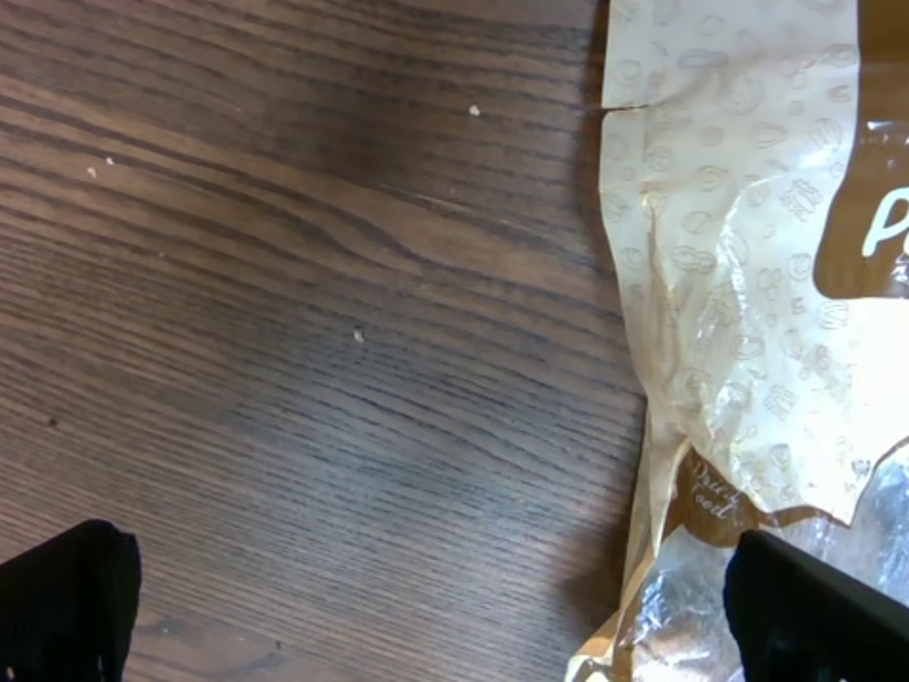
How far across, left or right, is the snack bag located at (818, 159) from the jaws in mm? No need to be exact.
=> right by 73 mm
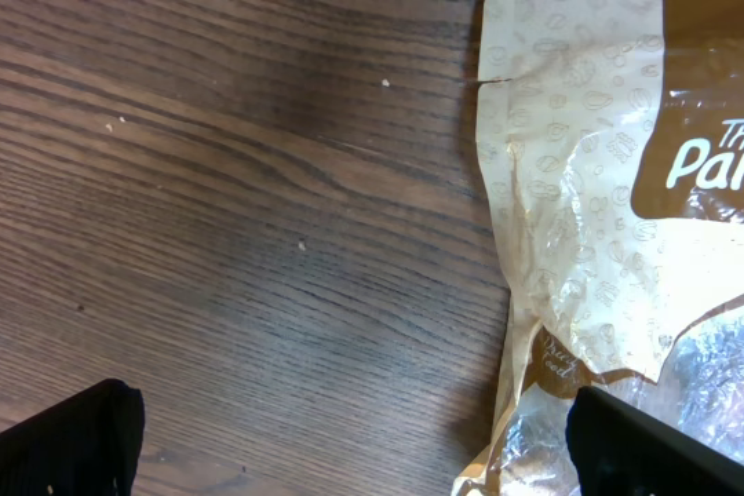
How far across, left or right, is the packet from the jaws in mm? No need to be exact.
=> right by 73 mm
